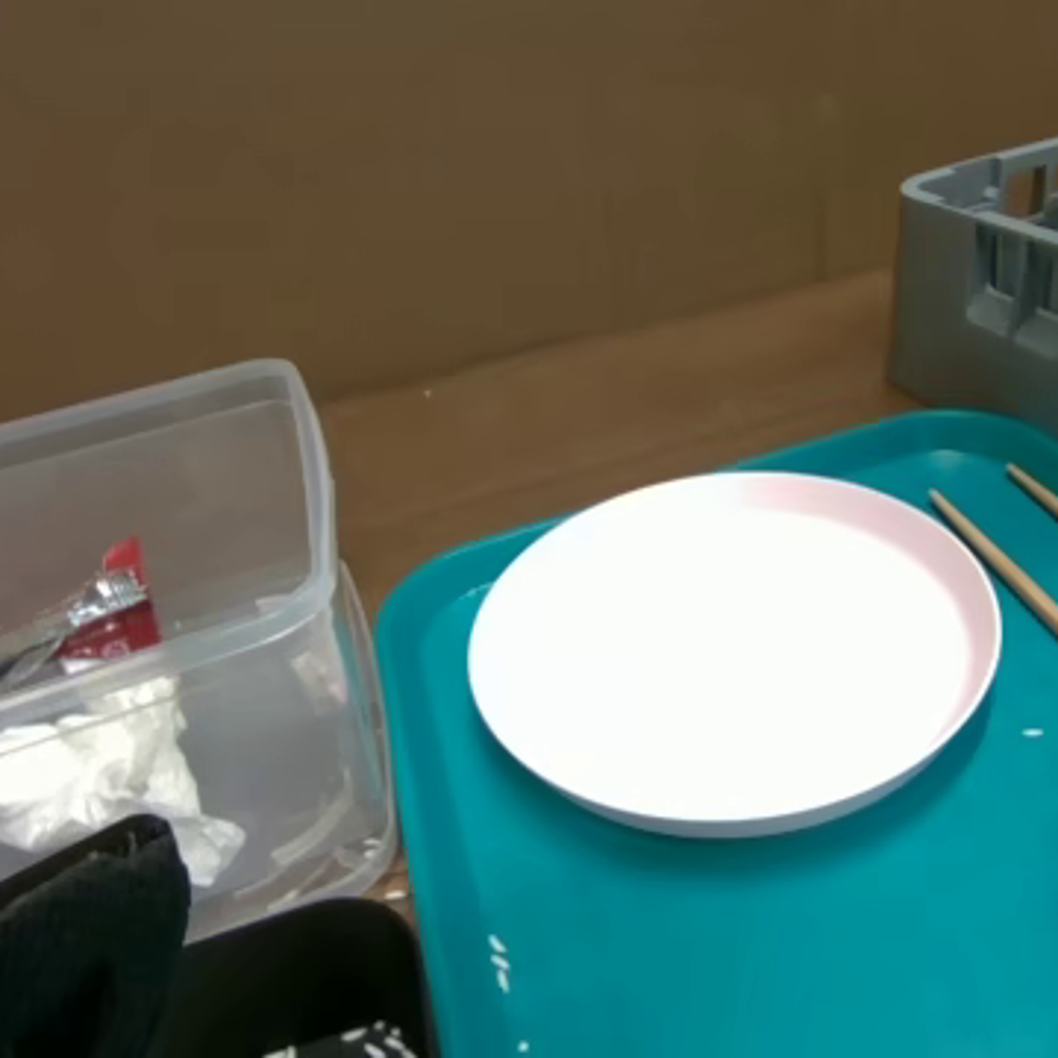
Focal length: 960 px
Teleop here, how wide is the plate so I can set the jaws? -> About 18.3 centimetres across.
